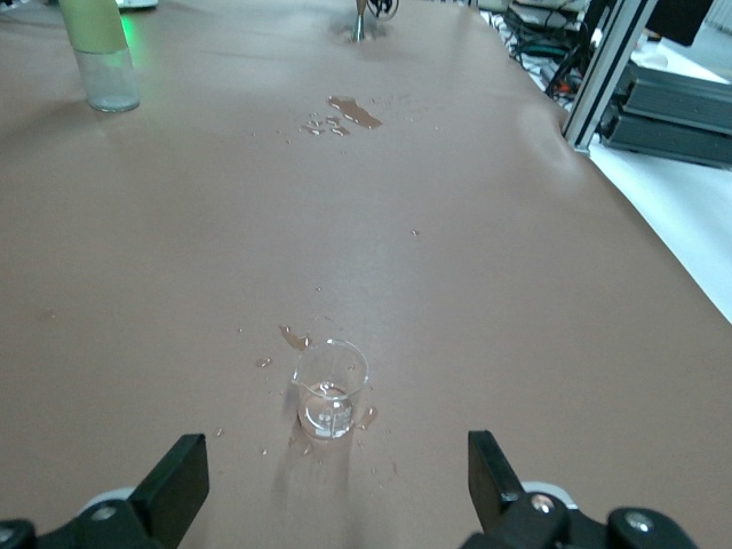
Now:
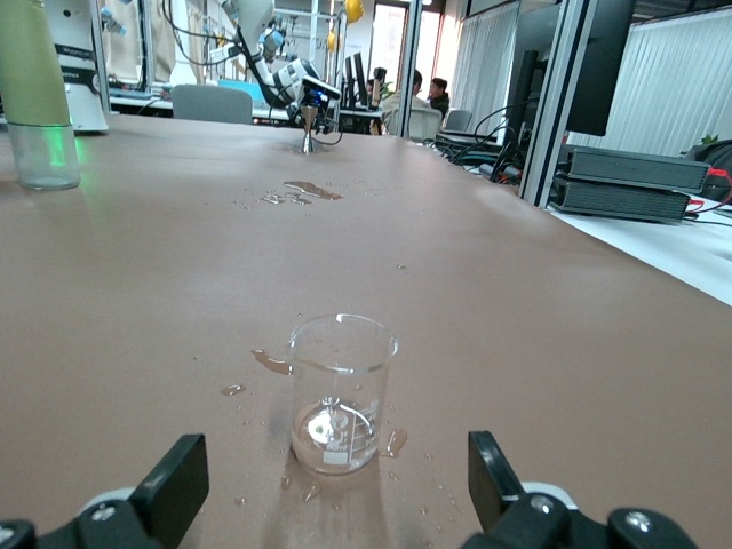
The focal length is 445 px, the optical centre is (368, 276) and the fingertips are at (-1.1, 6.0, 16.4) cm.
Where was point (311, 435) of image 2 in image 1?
[308, 417]
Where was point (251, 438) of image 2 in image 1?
[272, 405]
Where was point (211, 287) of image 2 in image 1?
[250, 251]
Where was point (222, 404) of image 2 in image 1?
[254, 374]
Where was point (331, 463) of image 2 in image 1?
[320, 435]
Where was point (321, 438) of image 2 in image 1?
[313, 422]
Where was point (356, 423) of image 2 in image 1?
[337, 410]
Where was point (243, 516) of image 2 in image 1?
[264, 461]
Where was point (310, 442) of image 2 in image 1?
[308, 420]
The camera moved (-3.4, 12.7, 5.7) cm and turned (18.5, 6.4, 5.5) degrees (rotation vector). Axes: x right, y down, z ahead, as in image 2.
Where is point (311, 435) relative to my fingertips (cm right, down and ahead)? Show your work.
Match in image 1: (308, 417)
Lens distortion: small
With the camera's turn undone = (308, 417) rotated by (-18.5, -6.4, -5.5) degrees = (265, 615)
Parallax in y = 615 - 435 = 180 px
Pixels from centre = 615 - 276 = 339 px
Depth = (focal length * move down - pixels from centre * move ahead) / parallax = (445 * 12.7 - 339 * 5.7) / 180 = (5651.5 - 1932.3) / 180 = 3719.2 / 180 = 20.7 cm
Right of the camera = (x - centre x) * depth / focal length = (311 - 368) * 20.7 / 445 = -2.7 cm
Down from the camera = (y - centre y) * depth / focal length = (435 - 276) * 20.7 / 445 = 7.4 cm
From the fingertips = (right, down, depth) - fingertips = (-2.7, 7.4, 20.7) - (-1.1, 6.0, 16.4) = (-1.6, 1.4, 4.3) cm
Between the fingers? no
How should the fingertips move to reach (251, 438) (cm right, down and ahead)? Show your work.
Match in image 1: (272, 405)
Lens distortion: small
With the camera's turn undone = (272, 405) rotated by (-18.5, -6.4, -5.5) degrees = (220, 606)
Parallax in y = 606 - 438 = 168 px
Pixels from centre = 606 - 276 = 330 px
Depth = (focal length * move down - pixels from centre * move ahead) / parallax = (445 * 12.7 - 330 * 5.7) / 168 = (5651.5 - 1881) / 168 = 3770.5 / 168 = 22.4 cm
Right of the camera = (x - centre x) * depth / focal length = (251 - 368) * 22.4 / 445 = -5.9 cm
Down from the camera = (y - centre y) * depth / focal length = (438 - 276) * 22.4 / 445 = 8.2 cm
From the fingertips = (right, down, depth) - fingertips = (-5.9, 8.2, 22.4) - (-1.1, 6.0, 16.4) = (-4.8, 2.2, 6.0) cm
Between the fingers? no
